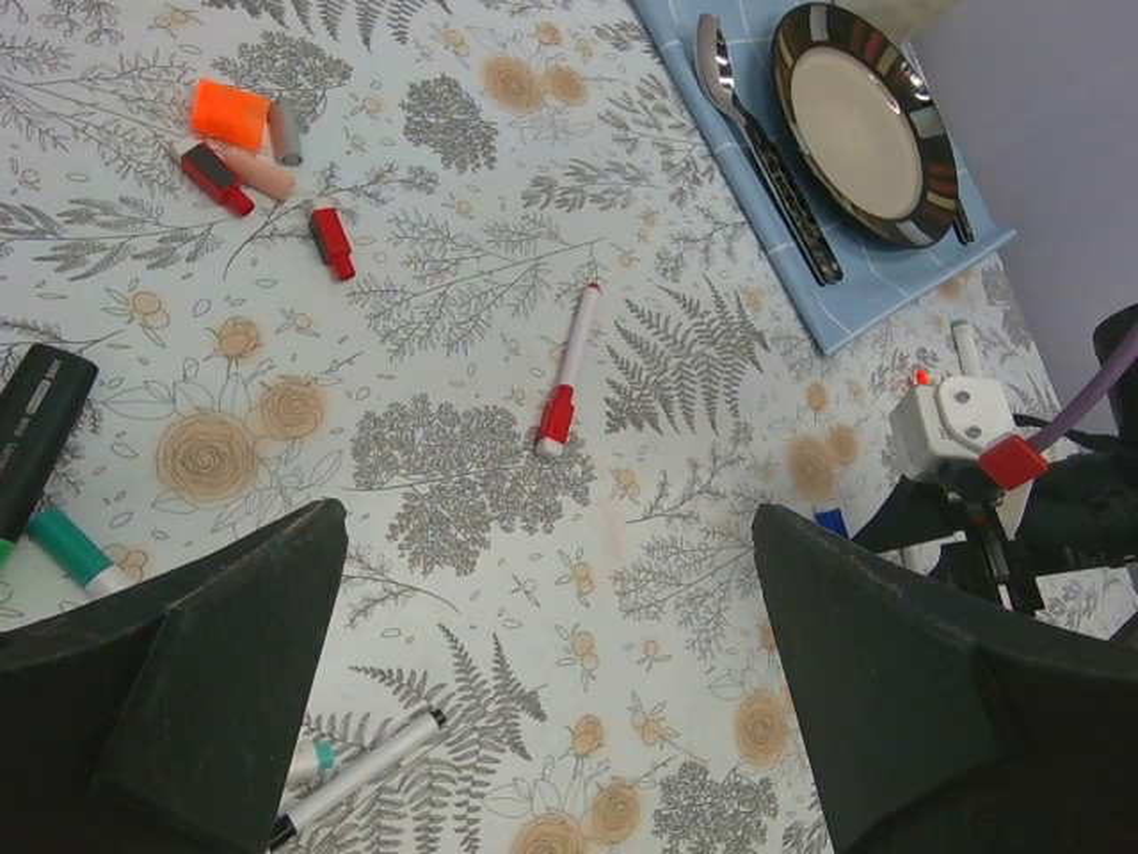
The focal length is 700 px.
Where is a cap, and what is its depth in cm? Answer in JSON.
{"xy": [54, 532], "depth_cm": 25.4}
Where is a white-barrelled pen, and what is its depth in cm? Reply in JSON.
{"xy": [424, 728], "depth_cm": 29.9}
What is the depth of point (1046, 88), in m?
0.66
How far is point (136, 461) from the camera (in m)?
0.28
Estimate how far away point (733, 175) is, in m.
0.50
